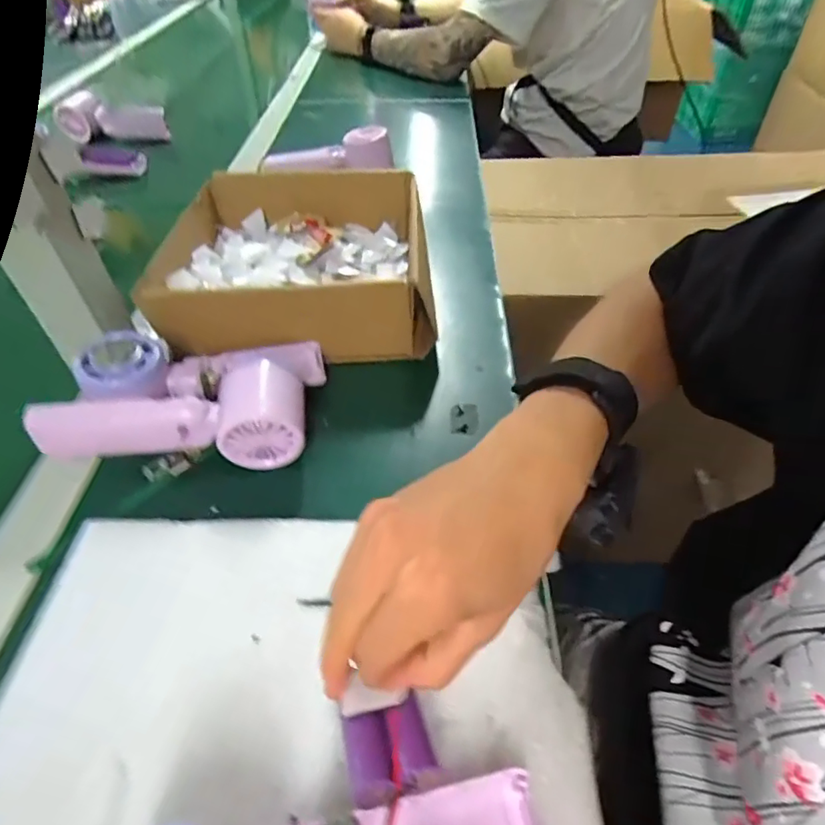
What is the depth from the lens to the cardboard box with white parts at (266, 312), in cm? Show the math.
Opposite edges: (131, 295), (432, 291)
Real size parallel to the image plane ≈ 27.2 cm
Size in the image = √((432 − 131)² + (295 − 291)²) = 301 px
Focal length ≈ 530 px
Distance from the camera = focal length × real size ÷ size in the image = 530 × 27.2 ÷ 301 = 47.9 cm
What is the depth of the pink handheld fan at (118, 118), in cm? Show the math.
Opposite edges: (53, 117), (165, 115)
Real size parallel to the image plane ≈ 16.6 cm
Size in the image = √((165 − 53)² + (117 − 115)²) = 112 px
Distance from the camera = focal length × real size ÷ size in the image = 530 × 16.6 ÷ 112 = 78.6 cm
